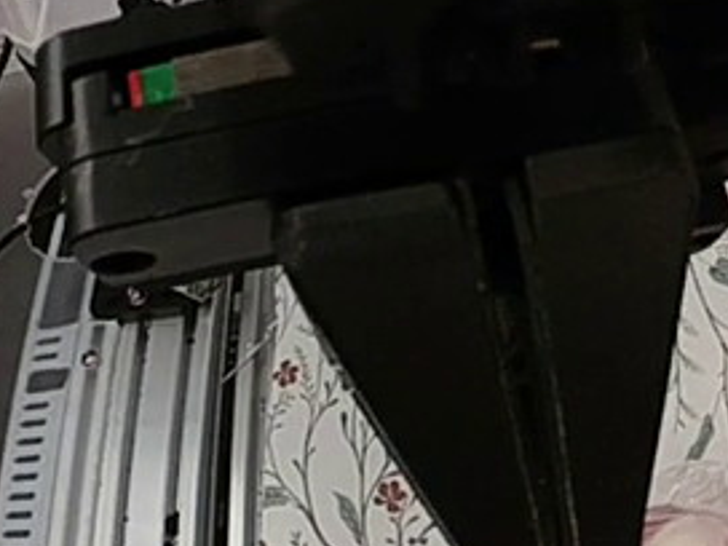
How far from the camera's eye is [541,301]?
0.097 meters

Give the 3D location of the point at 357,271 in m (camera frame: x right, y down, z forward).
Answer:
(-0.001, 0.000, 0.095)

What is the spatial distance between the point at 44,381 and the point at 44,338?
3.0cm

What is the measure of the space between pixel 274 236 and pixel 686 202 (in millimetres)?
46

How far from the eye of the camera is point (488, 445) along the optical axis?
97mm

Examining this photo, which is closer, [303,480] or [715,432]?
[715,432]

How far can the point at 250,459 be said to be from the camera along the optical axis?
46.5 cm

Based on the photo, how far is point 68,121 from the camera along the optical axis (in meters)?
0.101

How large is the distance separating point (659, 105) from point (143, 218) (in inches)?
2.31

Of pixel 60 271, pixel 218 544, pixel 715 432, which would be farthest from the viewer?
pixel 60 271

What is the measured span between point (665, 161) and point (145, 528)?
1.353 feet

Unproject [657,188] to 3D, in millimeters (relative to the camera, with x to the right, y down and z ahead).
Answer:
(32, -9, 96)

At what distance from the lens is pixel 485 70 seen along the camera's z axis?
9.9 cm

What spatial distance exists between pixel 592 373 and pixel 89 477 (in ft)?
1.415

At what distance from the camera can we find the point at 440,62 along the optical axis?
0.097 metres

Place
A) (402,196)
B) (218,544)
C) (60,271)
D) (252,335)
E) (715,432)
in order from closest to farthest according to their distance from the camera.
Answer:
1. (402,196)
2. (715,432)
3. (218,544)
4. (252,335)
5. (60,271)

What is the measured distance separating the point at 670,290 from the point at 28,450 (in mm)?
472

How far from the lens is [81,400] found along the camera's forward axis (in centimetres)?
50.8

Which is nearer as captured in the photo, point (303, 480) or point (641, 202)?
point (641, 202)

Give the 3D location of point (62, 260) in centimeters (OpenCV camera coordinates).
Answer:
(-19.6, -0.8, 57.3)

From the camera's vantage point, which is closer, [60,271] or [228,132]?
[228,132]

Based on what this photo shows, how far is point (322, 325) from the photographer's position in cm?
9.6

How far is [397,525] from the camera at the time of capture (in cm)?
42.3
